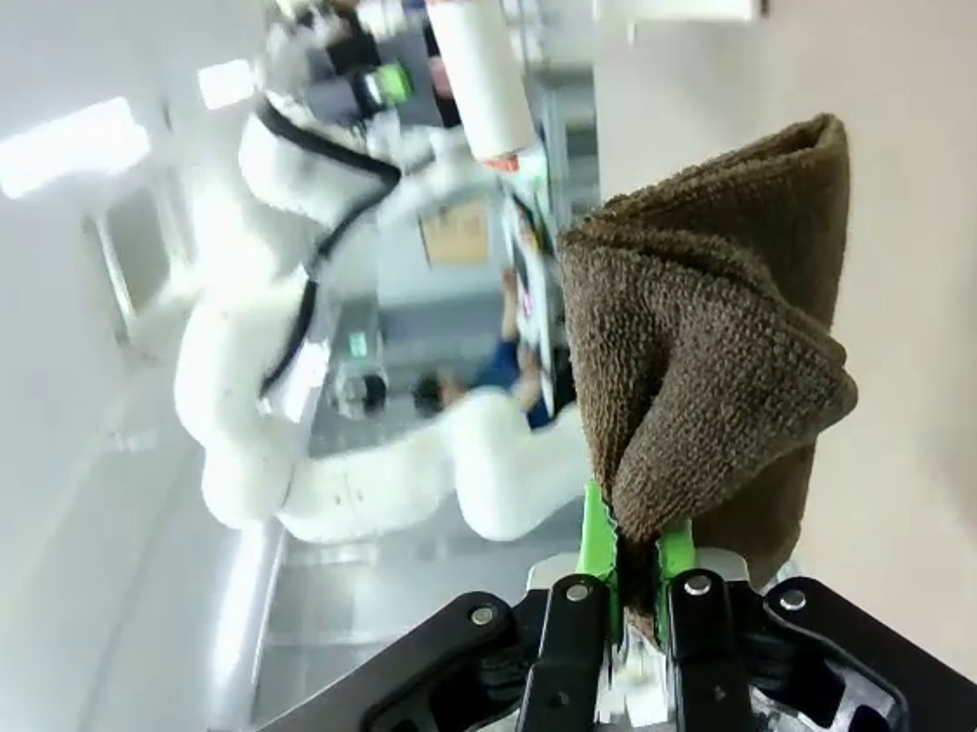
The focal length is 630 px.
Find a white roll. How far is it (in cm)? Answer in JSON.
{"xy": [471, 28], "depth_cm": 32.7}
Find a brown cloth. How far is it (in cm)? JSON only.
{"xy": [703, 279], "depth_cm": 11.0}
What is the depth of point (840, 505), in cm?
34.3
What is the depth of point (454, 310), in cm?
434.1
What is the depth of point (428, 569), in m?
3.239
